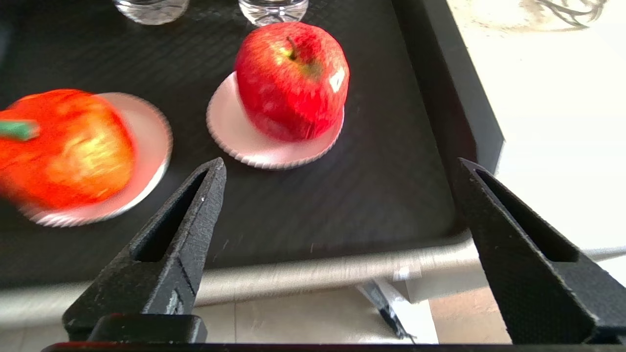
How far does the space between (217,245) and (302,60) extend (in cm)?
14.9

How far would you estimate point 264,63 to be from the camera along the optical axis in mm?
225

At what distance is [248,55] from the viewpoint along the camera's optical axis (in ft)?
0.753

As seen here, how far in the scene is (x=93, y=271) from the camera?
21.9cm

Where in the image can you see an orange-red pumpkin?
[63,146]

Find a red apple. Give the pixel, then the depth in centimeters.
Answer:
(291, 80), 22.4 centimeters

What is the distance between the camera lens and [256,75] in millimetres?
228

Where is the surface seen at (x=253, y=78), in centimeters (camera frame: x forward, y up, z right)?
(23.0, 7.1, -4.5)

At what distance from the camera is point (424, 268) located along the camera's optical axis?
0.250 meters

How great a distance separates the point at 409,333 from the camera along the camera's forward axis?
3.165ft

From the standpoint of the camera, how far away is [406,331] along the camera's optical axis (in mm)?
967

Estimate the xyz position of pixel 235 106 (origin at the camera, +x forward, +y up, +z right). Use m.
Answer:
(0.281, 0.062, -0.070)

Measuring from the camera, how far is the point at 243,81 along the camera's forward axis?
0.772 ft
